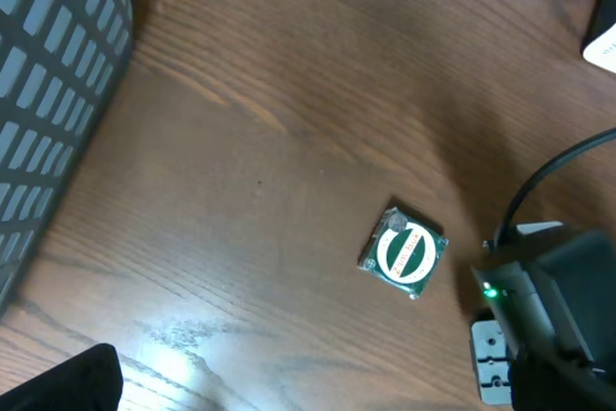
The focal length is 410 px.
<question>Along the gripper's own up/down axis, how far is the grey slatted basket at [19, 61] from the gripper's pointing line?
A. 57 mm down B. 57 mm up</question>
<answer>B</answer>
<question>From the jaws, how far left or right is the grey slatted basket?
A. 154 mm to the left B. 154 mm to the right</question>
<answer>A</answer>
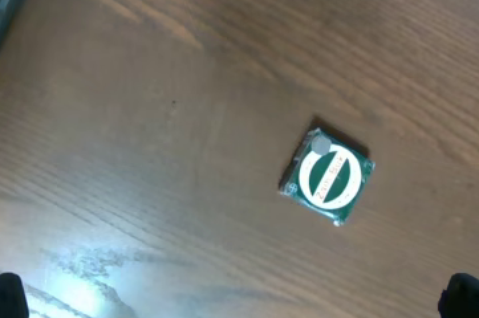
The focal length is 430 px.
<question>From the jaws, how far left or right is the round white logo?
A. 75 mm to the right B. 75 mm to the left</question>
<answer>A</answer>
